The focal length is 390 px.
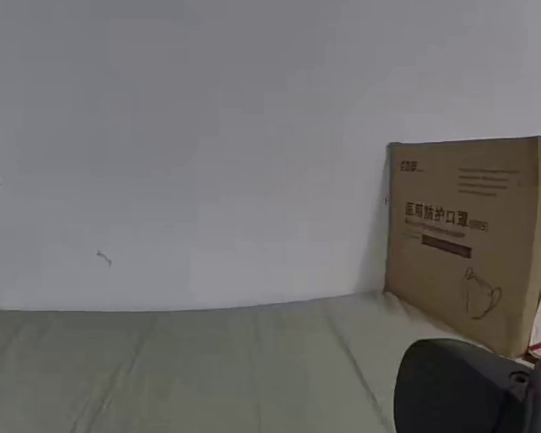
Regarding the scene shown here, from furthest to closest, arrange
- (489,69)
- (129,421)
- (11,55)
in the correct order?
(489,69)
(11,55)
(129,421)

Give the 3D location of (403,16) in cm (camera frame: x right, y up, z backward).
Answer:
(51.0, 68.3, -125.5)

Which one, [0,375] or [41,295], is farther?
[41,295]

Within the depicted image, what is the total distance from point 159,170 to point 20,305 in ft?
1.964

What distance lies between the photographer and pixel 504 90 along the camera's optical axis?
144.0cm

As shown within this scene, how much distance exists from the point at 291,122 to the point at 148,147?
439mm

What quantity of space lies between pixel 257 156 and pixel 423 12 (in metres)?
0.843

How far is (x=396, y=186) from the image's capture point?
1.292 meters

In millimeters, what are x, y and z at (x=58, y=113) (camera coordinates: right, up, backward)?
(-590, 283, -964)

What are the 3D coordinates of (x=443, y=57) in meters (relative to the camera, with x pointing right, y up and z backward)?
(0.676, 0.555, -1.328)

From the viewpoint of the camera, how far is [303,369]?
0.820m

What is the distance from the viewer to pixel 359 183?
50.62 inches

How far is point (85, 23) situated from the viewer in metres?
0.946

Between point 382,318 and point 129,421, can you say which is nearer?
point 129,421

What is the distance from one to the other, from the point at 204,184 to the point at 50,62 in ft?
1.897

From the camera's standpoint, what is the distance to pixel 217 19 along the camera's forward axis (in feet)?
3.497

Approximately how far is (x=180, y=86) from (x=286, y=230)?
537 mm

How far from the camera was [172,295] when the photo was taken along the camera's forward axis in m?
1.141

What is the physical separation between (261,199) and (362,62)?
1.866 feet

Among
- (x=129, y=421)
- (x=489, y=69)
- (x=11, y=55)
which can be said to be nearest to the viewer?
(x=129, y=421)

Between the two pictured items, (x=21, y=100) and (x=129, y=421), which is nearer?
(x=129, y=421)

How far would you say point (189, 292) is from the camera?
3.791ft

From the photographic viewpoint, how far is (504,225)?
85.7cm
